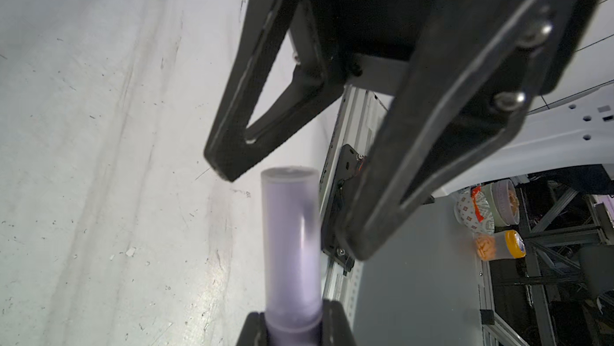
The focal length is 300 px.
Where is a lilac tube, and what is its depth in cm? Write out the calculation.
Position in the image: (288, 184)
Opposite edges: (265, 292), (320, 291)
Span in pixels = sqrt((320 - 265)^2 + (292 - 291)^2) = 55 px
True span: about 1.5 cm
Distance from the camera = focal length * true span / span in pixels = 300 * 1.5 / 55 = 8.2 cm
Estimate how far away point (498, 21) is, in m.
0.061
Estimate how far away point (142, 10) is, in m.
0.356
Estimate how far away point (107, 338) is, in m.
0.242
